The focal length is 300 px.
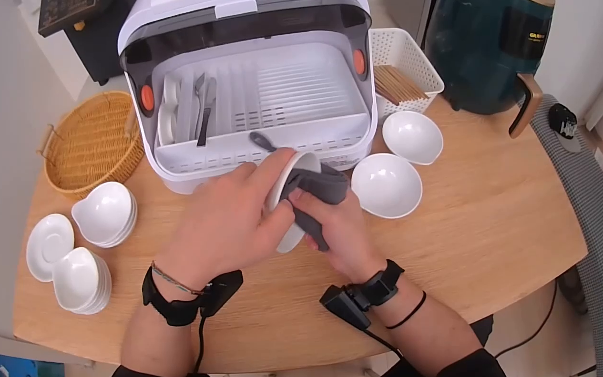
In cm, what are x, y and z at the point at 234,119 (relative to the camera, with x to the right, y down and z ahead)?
(-12.0, -12.5, 51.2)

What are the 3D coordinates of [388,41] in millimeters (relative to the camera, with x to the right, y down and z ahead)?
(201, -319, 574)

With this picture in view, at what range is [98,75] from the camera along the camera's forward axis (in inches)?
30.00

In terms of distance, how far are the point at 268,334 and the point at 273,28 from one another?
2.120 ft

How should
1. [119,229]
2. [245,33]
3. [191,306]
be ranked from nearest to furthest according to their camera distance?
[191,306]
[119,229]
[245,33]

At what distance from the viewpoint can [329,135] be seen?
1.584 ft

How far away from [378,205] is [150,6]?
1.446 feet

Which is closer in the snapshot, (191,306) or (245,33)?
(191,306)

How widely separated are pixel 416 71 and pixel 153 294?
0.60 m

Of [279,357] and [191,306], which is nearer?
[191,306]

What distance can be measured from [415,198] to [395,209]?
0.04 meters

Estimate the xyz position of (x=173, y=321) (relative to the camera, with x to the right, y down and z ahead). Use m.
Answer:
(-0.117, 0.129, 0.239)

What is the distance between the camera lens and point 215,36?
1.952 ft

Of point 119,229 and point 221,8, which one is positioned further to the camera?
point 119,229

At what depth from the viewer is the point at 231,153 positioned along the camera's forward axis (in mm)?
474

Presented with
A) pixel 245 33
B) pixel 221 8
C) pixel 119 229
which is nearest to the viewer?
pixel 221 8

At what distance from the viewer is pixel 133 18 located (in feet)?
0.96

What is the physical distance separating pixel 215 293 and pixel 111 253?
0.28 meters

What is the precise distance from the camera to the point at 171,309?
0.23m

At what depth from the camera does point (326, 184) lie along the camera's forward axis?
0.35 meters

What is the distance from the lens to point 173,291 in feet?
0.75

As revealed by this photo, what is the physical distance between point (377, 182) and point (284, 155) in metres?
0.22

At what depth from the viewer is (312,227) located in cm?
34.9
